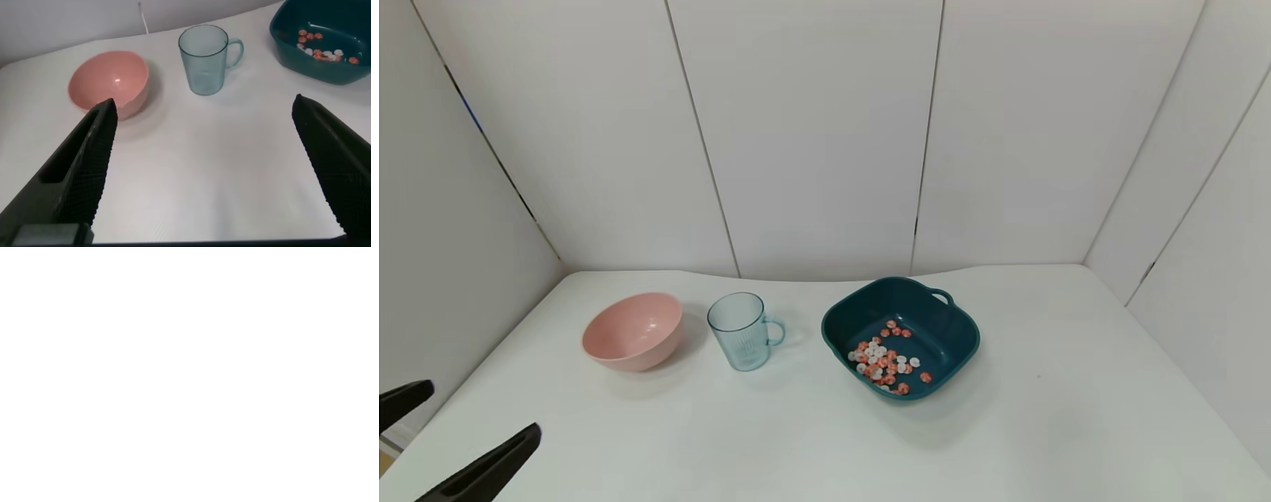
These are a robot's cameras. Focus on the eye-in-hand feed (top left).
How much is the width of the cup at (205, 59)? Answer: Roughly 8.0 centimeters
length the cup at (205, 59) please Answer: Roughly 12.3 centimeters
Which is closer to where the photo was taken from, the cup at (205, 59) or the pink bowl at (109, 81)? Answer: The cup
